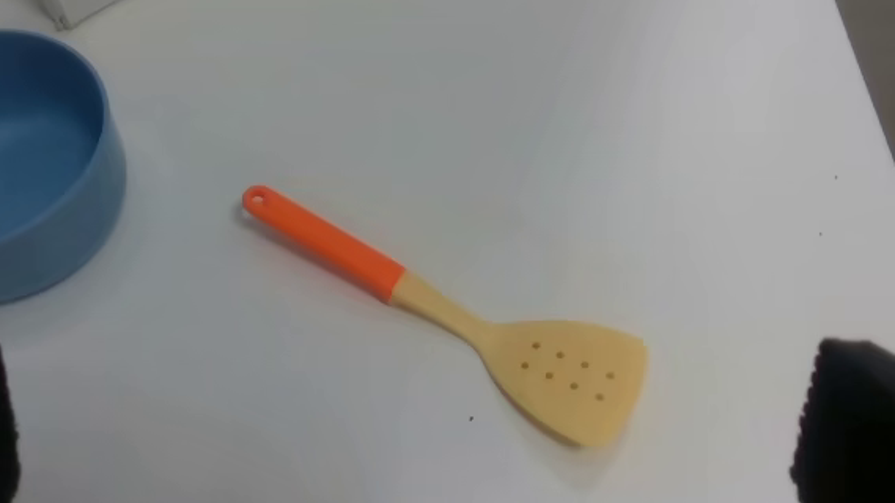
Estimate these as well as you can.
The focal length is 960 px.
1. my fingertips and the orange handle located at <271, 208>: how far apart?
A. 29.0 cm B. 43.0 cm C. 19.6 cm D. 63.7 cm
A
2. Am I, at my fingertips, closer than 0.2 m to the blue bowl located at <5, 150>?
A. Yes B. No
B
